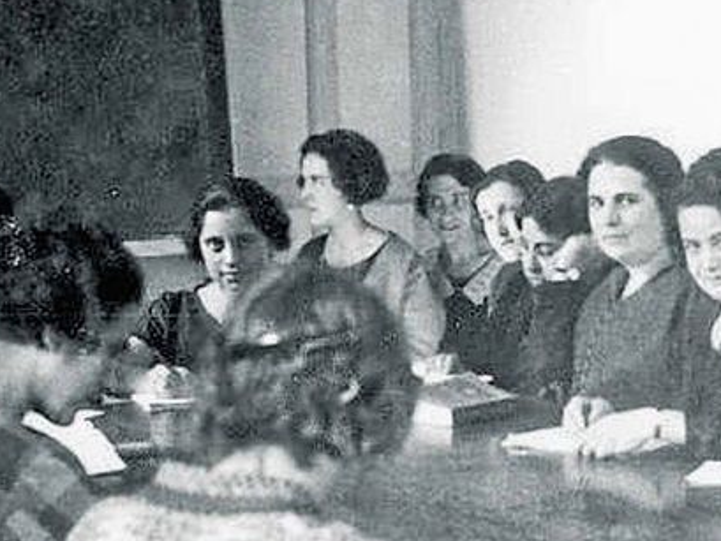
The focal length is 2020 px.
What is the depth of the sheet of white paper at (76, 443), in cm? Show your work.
Endpoints: (35, 412), (114, 476)
True size ≈ 17.9 cm
Apparent size = √((114 - 35)² + (476 - 412)²) = 102 px
Distance = focal length × true size / apparent size = 2020 × 17.9 / 102 = 354.5 cm
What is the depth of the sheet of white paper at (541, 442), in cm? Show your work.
Endpoints: (502, 441), (580, 441)
True size ≈ 13.2 cm
Apparent size = 580 - 502 = 78 px
Distance = focal length × true size / apparent size = 2020 × 13.2 / 78 = 341.8 cm
